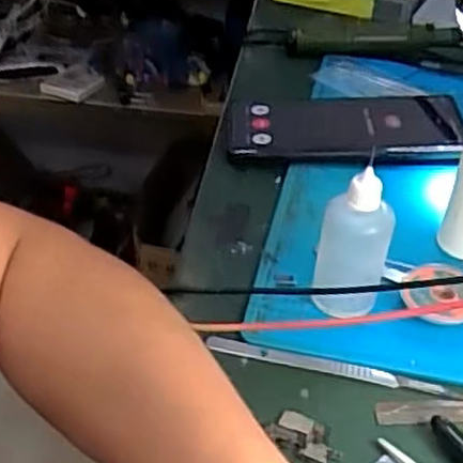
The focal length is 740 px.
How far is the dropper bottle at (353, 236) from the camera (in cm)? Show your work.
Edges: (371, 156), (331, 316)
True size across the view ≈ 8.5 cm
Size in pixels = √((371 - 331)² + (316 - 156)²) = 165 px
Depth = focal length · true size / size in pixels = 740 · 8.5 / 165 = 38.1 cm
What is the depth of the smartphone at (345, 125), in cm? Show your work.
Edges: (225, 129), (462, 128)
True size across the view ≈ 17.4 cm
Size in pixels = √((462 - 225)² + (129 - 128)²) = 237 px
Depth = focal length · true size / size in pixels = 740 · 17.4 / 237 = 54.3 cm
